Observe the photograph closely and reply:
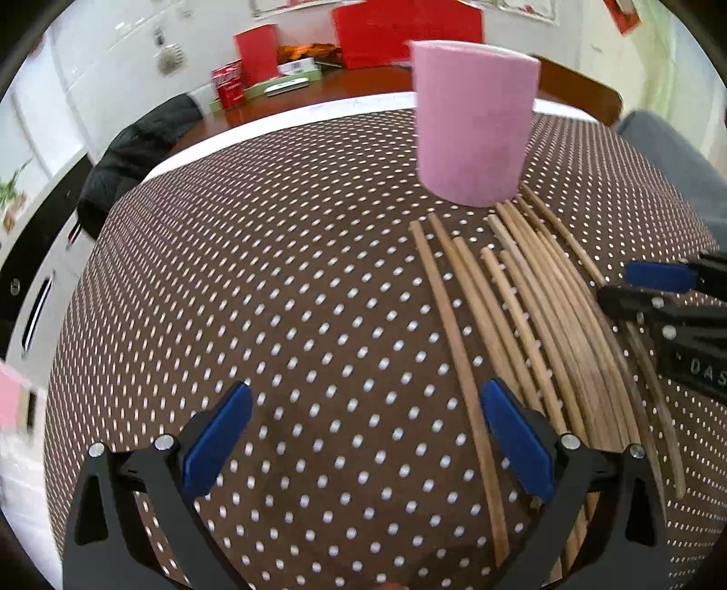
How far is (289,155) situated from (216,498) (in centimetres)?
28.7

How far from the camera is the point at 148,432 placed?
0.369 feet

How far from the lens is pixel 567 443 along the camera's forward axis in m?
0.061

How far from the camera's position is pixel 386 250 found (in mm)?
162

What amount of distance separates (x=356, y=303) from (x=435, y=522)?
0.366ft

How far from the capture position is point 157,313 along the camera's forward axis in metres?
0.157

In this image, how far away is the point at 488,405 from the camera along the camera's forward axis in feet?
0.331

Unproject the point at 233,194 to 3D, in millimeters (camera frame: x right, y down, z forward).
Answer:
(-122, -102, 223)

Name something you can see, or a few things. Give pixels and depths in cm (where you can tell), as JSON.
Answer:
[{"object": "tall pink cup", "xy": [472, 122], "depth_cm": 12.7}, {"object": "black jacket", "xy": [136, 159]}, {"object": "brown dotted tablecloth", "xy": [272, 295], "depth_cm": 15.5}]

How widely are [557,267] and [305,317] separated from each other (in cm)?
15.0

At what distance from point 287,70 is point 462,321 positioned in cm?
80.3

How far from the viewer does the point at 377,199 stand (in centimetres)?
18.9

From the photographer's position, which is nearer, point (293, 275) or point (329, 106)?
point (293, 275)

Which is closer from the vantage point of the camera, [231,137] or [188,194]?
[188,194]

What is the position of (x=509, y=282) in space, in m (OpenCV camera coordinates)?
(0.080, -0.012, 0.143)

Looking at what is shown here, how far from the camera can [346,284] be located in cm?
15.2

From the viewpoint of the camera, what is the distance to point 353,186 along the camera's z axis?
20.2cm

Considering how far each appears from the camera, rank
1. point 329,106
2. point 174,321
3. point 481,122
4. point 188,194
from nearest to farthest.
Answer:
point 481,122
point 174,321
point 188,194
point 329,106
